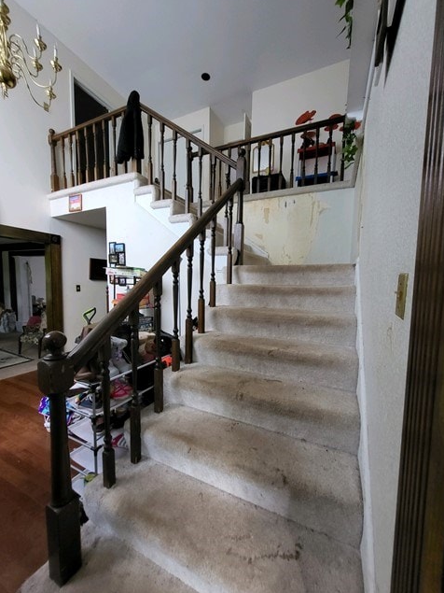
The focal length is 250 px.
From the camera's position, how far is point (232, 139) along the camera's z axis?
5559mm

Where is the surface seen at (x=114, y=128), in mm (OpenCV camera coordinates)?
(-1309, -2041, 3089)

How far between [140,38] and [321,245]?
3.94 metres

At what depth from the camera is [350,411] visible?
43.8 inches

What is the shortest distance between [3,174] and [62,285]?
5.10ft

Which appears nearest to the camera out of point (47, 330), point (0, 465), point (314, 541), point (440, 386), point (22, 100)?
point (440, 386)

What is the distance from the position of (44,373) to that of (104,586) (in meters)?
0.76

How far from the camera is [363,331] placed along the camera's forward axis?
128 cm

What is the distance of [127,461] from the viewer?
4.17ft

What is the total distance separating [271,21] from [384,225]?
415 cm

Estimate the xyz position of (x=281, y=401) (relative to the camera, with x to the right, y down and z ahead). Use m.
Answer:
(0.28, 0.50, 1.22)

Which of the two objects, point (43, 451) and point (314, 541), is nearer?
point (314, 541)

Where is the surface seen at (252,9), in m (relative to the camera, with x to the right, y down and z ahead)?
(0.38, -3.60, 3.18)

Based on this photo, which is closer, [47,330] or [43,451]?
[43,451]

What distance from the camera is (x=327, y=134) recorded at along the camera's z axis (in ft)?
13.2

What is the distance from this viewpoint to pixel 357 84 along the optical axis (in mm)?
1720

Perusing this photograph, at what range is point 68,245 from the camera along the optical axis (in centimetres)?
397

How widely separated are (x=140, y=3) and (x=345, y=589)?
529 cm

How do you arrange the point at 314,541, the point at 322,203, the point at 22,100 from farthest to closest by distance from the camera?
the point at 22,100
the point at 322,203
the point at 314,541

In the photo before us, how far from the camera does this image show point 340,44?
11.8ft

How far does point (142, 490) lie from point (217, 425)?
417 mm

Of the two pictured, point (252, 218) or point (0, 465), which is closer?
point (0, 465)

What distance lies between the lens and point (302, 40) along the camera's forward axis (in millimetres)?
3548
